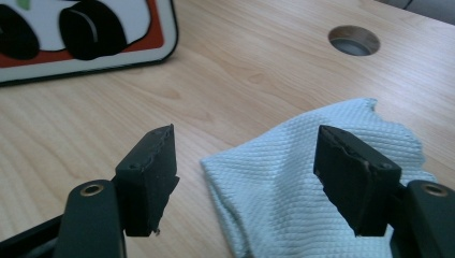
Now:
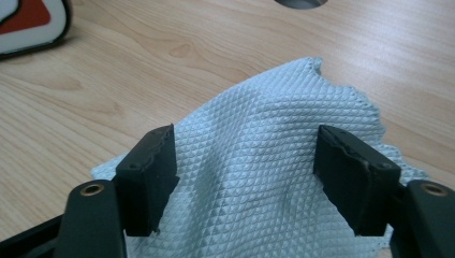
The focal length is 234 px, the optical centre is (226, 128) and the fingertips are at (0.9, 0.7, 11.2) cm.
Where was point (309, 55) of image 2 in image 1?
[363, 95]
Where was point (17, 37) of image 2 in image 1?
[138, 54]
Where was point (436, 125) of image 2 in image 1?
out of view
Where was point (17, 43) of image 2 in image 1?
[136, 58]
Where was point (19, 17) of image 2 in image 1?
[144, 40]
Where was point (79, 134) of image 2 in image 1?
[181, 133]
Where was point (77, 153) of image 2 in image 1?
[180, 147]
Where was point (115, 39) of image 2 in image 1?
[205, 63]
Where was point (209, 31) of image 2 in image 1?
[279, 65]
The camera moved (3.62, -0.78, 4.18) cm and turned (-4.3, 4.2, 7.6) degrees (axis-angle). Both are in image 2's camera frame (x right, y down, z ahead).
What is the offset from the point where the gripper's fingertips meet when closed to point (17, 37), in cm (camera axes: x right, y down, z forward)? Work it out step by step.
Same point in image 1: (138, 54)
Lens distortion: small
Corrected for the turn = (138, 54) rotated by (4.3, -4.2, -7.6) degrees = (104, 46)
Shift in x = 104 − 17 = 87 px
Pixels from centre = 104 − 226 = -122 px
Depth = (focal length × move right − pixels from centre × move ahead) / shift = (234 × 3.62 − (-122) × 4.18) / 87 = (847.08 − (-509.96)) / 87 = 1357.04 / 87 = 15.6 cm
Right of the camera ≈ -14.1 cm
Down from the camera ≈ -6.2 cm
Offset = (right, down, depth) − fingertips = (-14.1, -6.2, 15.6) − (0.9, 0.7, 11.2) = (-15.0, -6.9, 4.4) cm
If I closed now, would that point be between the fingertips? no
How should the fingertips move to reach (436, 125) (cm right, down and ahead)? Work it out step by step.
Same point in image 1: out of view, so can't triangulate
Depth by eye ≈ 12.6 cm
Right of the camera = (x − centre x) × depth / focal length = (436 − 226) × 12.6 / 234 = 11.3 cm
Down from the camera = (y − centre y) × depth / focal length = (125 − 128) × 12.6 / 234 = -0.2 cm
Offset = (right, down, depth) − fingertips = (11.3, -0.2, 12.6) − (0.9, 0.7, 11.2) = (10.4, -0.9, 1.4) cm
If I closed now, would that point be between the fingertips? no
